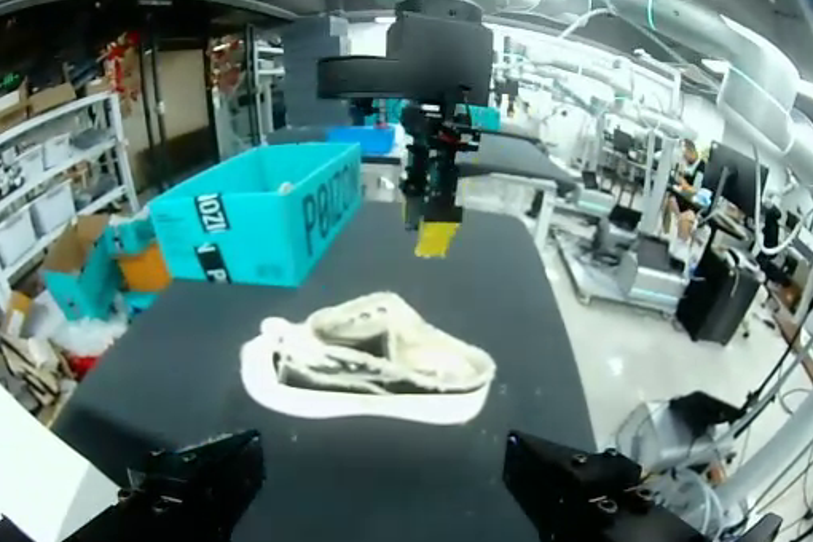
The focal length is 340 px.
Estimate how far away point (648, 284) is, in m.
1.506
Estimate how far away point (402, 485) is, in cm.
27.8
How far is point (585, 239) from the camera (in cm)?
218.1
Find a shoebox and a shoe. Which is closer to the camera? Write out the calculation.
Shoebox: at (251, 222), depth ≈ 45.2 cm
Shoe: at (364, 357), depth ≈ 26.9 cm
Depths: 26.9 < 45.2
Closer to the camera: shoe
